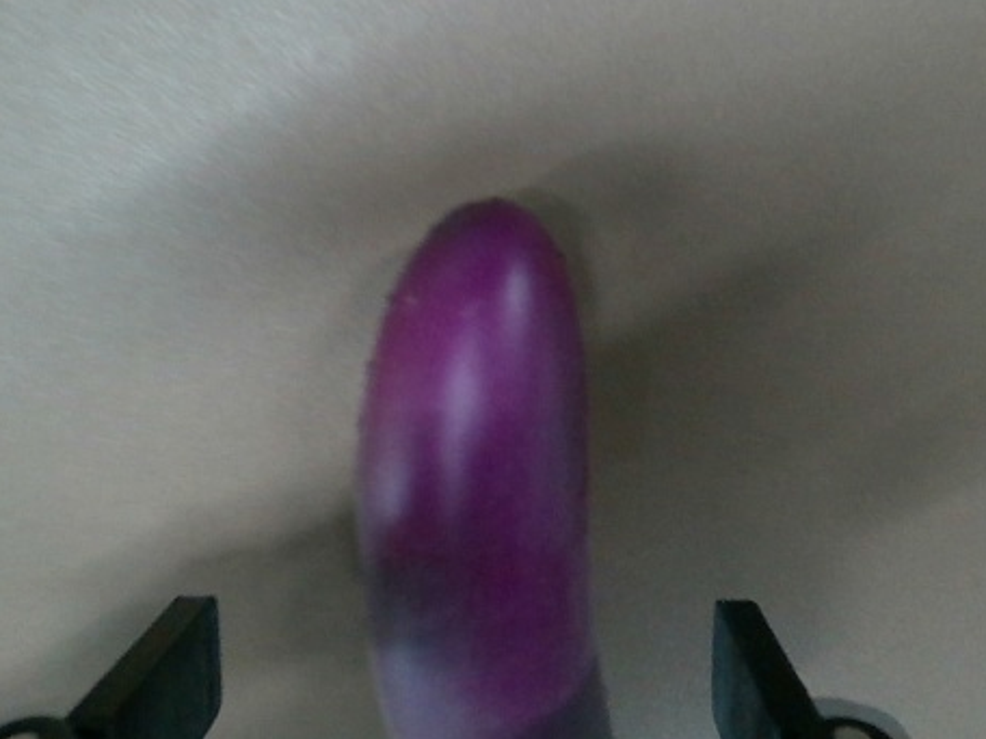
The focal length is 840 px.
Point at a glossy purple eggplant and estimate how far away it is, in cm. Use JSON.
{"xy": [474, 422], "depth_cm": 12.6}
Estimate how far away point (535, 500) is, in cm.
13.2
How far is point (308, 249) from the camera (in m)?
0.15
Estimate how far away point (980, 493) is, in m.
0.18
